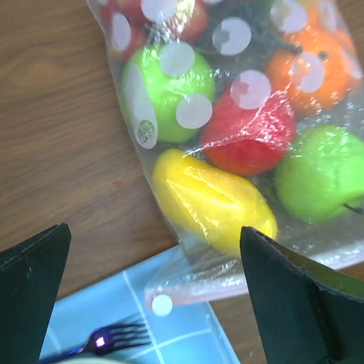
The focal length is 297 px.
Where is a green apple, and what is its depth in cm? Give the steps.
Position in the image: (324, 171)
Opposite edges: (285, 207), (360, 140)
Size in pixels = sqrt((360 - 285)**2 + (207 - 140)**2) = 101 px
Physical size ~ 7.4 cm
Depth = focal length * physical size / size in pixels = 297 * 7.4 / 101 = 21.8 cm
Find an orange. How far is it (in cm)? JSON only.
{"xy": [310, 64], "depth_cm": 19.4}
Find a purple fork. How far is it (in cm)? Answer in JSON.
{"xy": [101, 341], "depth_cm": 26.7}
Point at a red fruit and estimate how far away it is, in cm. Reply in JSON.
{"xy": [249, 140], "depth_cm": 20.2}
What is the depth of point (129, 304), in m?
0.269
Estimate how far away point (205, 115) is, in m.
0.204
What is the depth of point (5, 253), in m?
0.097
